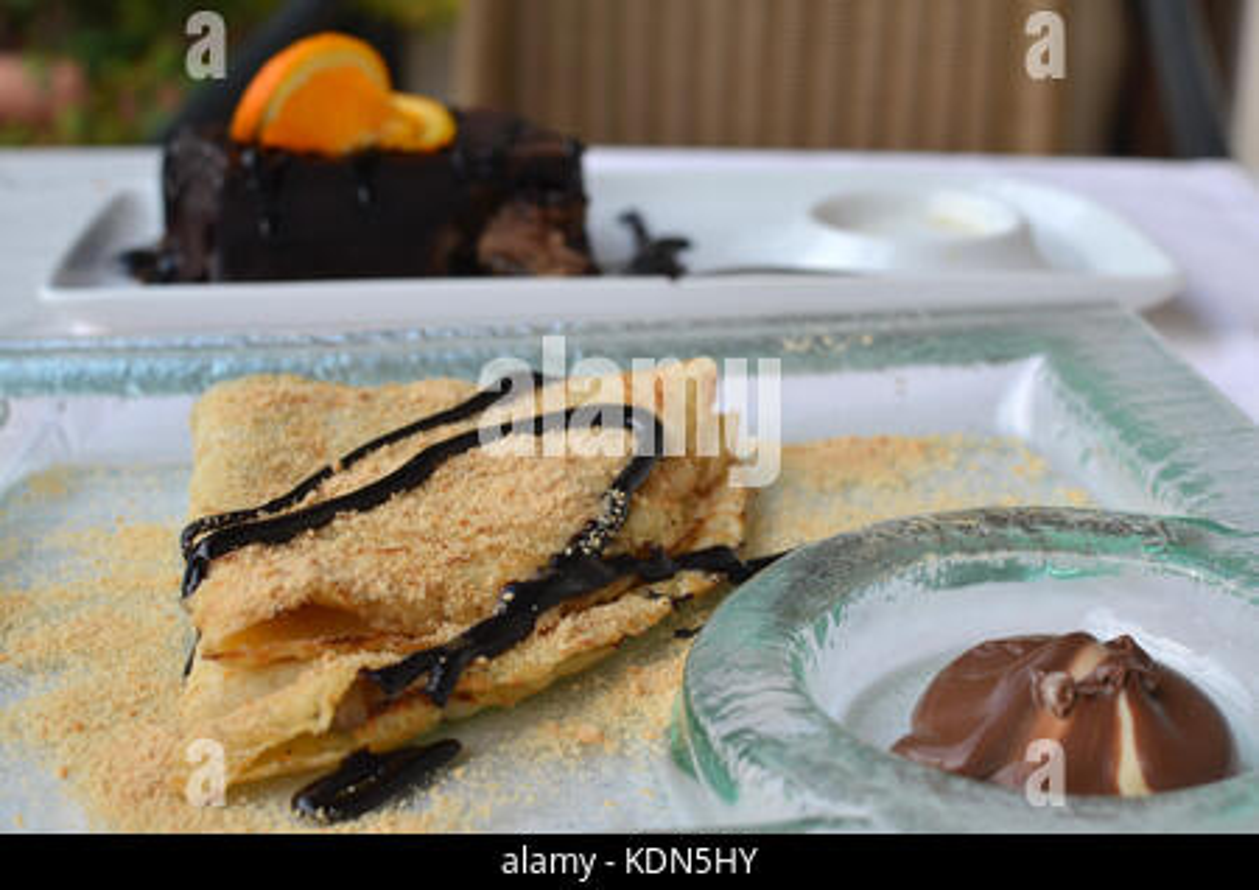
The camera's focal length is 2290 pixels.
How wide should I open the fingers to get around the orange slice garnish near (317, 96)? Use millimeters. approx. 48 mm
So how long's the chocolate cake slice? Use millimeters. approx. 127 mm
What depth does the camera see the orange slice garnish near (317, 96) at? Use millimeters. approx. 686 mm
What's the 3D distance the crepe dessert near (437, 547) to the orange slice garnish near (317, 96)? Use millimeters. approx. 259 mm
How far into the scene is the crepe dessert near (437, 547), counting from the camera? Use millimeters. approx. 467 mm
